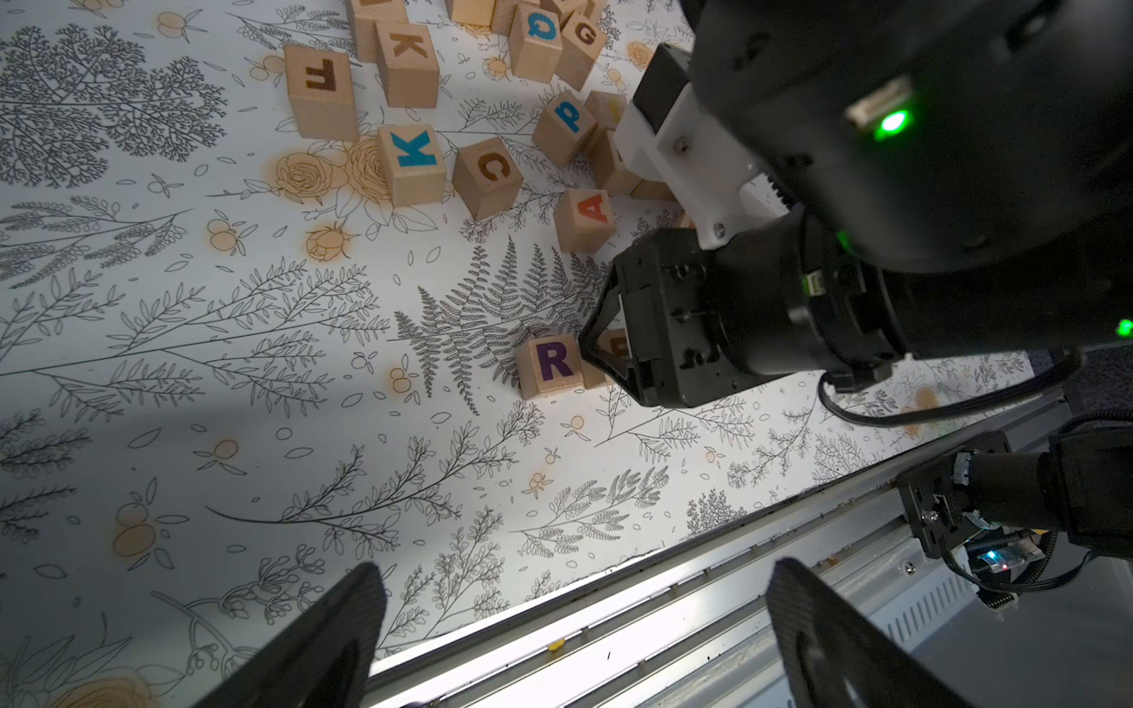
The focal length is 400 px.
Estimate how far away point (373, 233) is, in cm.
23.1
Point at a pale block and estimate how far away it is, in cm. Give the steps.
Pixel: (411, 156)
Edge pixels: (381, 167), (443, 160)
Size in pixels = √((443 - 381)² + (167 - 160)²) = 62 px
Physical size ≈ 3.3 cm
Distance from the camera = focal length · physical size / size in pixels = 400 · 3.3 / 62 = 21.3 cm
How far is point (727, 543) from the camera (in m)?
0.28
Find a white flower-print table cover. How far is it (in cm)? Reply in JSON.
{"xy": [265, 419], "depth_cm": 19.2}
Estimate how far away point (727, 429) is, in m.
0.30
